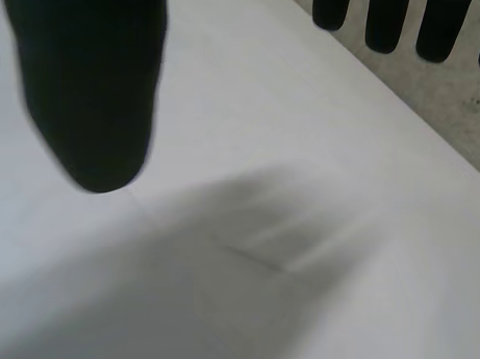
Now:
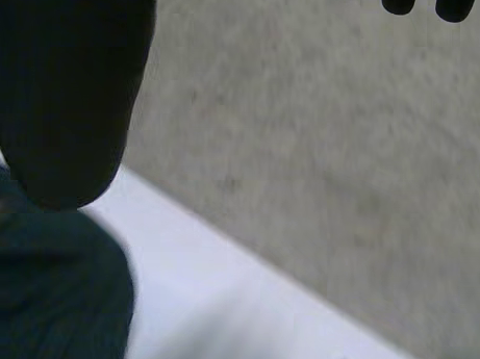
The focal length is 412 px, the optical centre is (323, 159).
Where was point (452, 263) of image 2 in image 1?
out of view
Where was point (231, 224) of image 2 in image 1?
[467, 142]
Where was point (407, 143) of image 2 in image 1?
out of view
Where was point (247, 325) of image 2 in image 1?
out of view
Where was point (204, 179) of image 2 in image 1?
[450, 96]
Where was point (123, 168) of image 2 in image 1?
[377, 77]
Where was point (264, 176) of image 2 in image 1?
out of view
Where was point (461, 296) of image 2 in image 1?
out of view
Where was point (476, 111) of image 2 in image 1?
out of view
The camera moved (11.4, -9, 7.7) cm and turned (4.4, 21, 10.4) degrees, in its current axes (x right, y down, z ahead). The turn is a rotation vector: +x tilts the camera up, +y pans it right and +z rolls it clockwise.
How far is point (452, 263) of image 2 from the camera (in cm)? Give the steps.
Same point in image 1: out of view, so can't triangulate
Estimated depth ≈ 58.7 cm
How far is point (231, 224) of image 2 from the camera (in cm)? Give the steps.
Same point in image 1: (467, 142)
Lens distortion: small
Corrected for the turn = (467, 142) rotated by (-4.4, -21, -10.4) degrees = (309, 163)
Shift in x = 309 - 231 = 78 px
Pixels from centre = 309 - 323 = -14 px
Depth = (focal length * move right - pixels from centre * move ahead) / shift = (412 * 11.4 - (-14) * 7.7) / 78 = (4696.8 - (-107.8)) / 78 = 4804.6 / 78 = 61.6 cm
